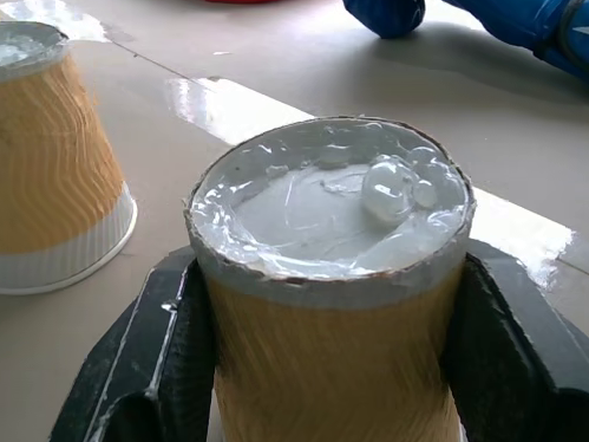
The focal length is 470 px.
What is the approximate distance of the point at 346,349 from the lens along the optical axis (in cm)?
7.2

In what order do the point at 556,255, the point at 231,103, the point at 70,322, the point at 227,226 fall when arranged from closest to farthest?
the point at 227,226 < the point at 70,322 < the point at 556,255 < the point at 231,103

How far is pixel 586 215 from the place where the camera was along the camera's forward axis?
0.216m

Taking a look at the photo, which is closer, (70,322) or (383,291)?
(383,291)

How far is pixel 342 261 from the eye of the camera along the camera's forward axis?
0.234 feet

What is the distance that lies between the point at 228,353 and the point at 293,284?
0.079 ft

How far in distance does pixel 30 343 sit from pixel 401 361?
13.6 centimetres

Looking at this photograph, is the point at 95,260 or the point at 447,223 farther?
the point at 95,260

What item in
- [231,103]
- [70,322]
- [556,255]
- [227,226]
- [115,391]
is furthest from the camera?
[231,103]

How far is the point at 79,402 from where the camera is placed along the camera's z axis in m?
0.060

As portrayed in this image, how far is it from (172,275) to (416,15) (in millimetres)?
381

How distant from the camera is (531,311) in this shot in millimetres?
68

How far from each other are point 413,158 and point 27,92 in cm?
12.0

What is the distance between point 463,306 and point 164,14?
0.461 m

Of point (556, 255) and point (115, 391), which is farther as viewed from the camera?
point (556, 255)

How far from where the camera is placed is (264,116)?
0.288m

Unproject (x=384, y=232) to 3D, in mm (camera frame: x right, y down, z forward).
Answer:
(14, 2, 77)

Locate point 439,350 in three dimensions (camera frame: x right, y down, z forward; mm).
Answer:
(24, 22, 81)

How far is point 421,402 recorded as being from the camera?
82 mm

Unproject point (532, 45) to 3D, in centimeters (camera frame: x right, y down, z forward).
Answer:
(16.3, -12.0, 32.1)

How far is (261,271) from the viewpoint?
7.0 centimetres

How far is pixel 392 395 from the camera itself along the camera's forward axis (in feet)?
0.253

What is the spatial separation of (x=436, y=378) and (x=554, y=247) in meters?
0.144
